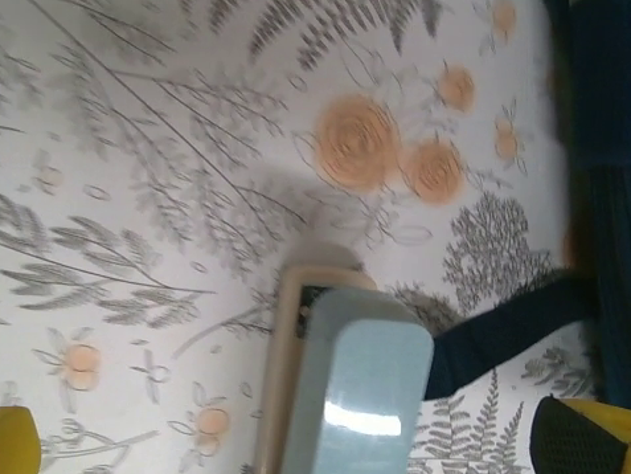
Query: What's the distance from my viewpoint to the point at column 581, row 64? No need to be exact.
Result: 23 cm
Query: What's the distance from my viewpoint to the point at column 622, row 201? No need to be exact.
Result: 23 cm
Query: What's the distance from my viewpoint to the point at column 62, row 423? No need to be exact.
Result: 18 cm
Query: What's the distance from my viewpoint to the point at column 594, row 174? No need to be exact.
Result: 24 cm
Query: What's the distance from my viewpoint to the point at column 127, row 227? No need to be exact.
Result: 19 cm
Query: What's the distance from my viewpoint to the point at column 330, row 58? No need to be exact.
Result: 21 cm
